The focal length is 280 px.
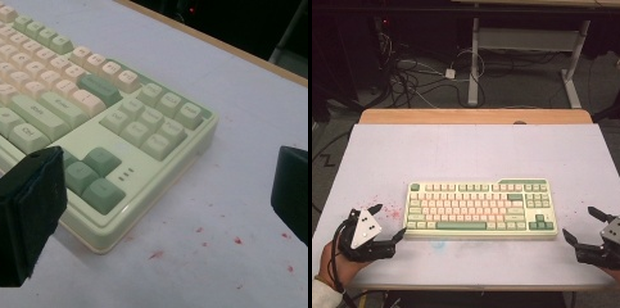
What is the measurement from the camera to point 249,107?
334mm

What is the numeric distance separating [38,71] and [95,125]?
78 millimetres

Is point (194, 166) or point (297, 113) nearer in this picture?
point (194, 166)

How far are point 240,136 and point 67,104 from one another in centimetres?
17.2

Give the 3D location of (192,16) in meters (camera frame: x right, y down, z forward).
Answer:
(0.255, -0.933, 1.885)

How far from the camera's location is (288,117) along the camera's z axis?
338 mm

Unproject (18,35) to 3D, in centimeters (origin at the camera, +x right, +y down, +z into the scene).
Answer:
(-13.1, -11.5, 26.6)

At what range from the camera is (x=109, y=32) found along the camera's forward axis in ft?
1.342

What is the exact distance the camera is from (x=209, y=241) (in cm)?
18.7

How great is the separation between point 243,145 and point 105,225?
0.173 metres

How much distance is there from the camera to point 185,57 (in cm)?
40.2

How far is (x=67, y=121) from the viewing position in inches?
7.92

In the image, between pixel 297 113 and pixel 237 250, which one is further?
pixel 297 113

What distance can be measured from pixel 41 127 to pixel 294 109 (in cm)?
30.6

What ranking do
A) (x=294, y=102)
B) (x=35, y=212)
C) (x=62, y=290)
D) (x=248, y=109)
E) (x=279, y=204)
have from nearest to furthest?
(x=35, y=212)
(x=279, y=204)
(x=62, y=290)
(x=248, y=109)
(x=294, y=102)

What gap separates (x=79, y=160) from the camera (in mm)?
179

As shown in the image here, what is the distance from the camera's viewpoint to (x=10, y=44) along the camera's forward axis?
26.1 centimetres

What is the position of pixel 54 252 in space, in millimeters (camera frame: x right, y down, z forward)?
(-57, 56, 158)

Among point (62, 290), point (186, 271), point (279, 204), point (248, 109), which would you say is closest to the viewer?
point (279, 204)

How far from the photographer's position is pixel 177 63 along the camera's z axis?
38.0 cm

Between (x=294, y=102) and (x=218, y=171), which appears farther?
(x=294, y=102)

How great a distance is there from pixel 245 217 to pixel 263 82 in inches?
9.93

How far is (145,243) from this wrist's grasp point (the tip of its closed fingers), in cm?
8.1

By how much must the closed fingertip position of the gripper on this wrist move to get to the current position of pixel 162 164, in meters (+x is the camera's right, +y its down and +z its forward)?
(0.000, 0.001, 0.081)

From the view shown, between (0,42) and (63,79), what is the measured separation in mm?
78

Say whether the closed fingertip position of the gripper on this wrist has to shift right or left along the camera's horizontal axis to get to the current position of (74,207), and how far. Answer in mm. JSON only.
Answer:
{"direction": "left", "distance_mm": 51}

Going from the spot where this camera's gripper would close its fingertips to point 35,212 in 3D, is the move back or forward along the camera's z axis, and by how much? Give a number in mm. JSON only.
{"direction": "back", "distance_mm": 38}
